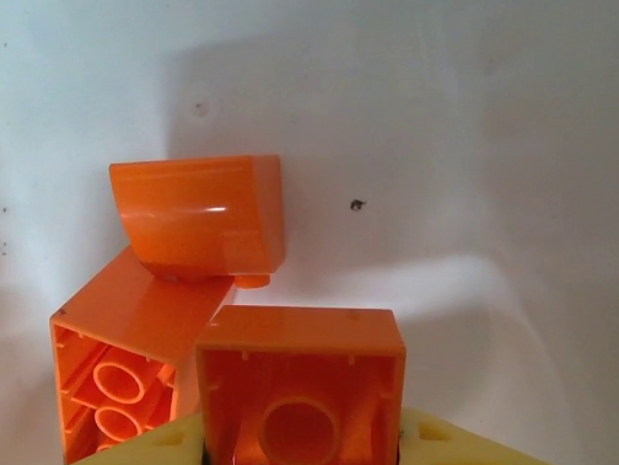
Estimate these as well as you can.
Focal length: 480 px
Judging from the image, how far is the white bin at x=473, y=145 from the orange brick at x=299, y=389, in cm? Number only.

7.6

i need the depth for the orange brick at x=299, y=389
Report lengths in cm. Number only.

7.3

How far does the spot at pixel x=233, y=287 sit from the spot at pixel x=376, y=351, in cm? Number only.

5.5

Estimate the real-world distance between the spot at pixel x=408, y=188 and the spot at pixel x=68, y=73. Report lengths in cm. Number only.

9.7

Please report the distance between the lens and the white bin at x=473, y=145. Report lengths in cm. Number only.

11.9

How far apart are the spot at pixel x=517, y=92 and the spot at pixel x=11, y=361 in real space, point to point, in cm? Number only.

16.5

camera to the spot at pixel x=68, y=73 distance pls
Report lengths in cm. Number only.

13.0

